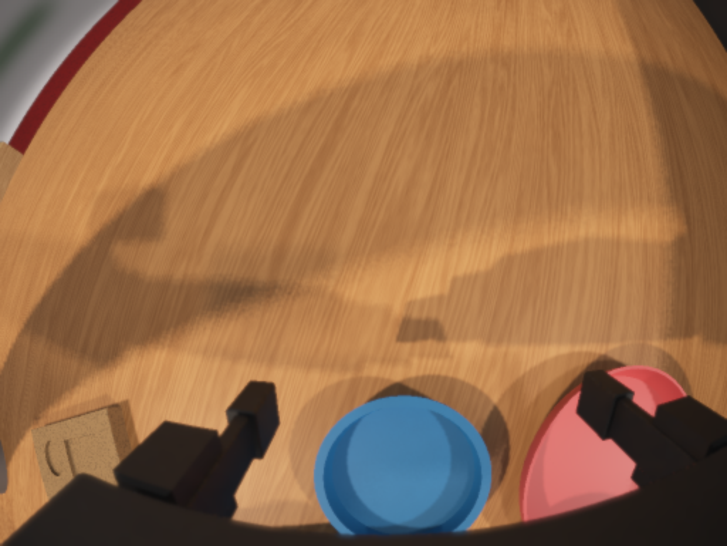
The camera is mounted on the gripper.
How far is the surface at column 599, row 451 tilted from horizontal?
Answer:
0°
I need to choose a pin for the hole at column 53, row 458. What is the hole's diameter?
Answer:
29 mm
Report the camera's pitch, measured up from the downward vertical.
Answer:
18°
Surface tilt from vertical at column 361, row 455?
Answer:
90°
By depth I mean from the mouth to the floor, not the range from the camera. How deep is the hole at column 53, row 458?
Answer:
4 mm
